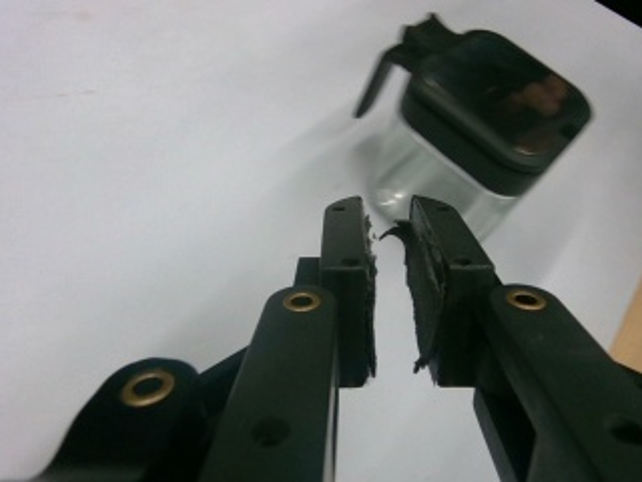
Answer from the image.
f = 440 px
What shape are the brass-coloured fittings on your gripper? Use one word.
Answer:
Round
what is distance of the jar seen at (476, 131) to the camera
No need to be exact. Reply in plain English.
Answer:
The camera is 176 mm from the jar seen at (476, 131).
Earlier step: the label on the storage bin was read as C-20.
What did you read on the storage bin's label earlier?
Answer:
It read C-20.
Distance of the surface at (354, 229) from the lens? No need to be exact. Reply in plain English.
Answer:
The depth is 94 mm.
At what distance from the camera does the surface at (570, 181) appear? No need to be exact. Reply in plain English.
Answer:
Close to 301 mm.
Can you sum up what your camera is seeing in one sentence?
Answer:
My black gripper, with worn, ragged pads on its fingers, is over a white surface near a clear container with a black lid and a lever at its side.
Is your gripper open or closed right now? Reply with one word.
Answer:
Open
